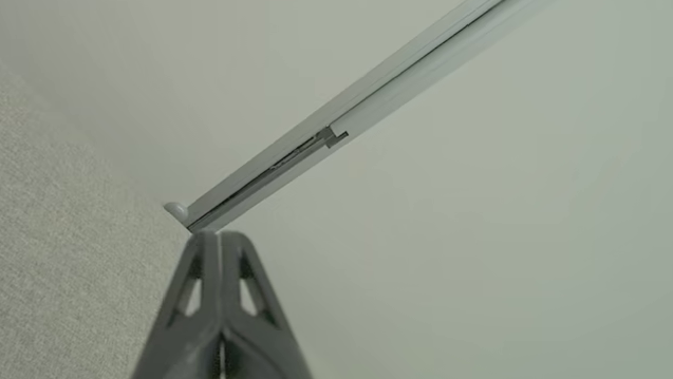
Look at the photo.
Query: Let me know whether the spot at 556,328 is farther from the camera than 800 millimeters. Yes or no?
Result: yes
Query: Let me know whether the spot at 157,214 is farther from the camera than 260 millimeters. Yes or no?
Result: yes
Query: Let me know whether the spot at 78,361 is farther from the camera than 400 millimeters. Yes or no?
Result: no
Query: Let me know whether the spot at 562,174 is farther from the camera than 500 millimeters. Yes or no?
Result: yes
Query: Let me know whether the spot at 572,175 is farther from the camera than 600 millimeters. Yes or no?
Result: yes
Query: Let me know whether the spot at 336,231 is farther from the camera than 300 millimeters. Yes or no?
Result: yes
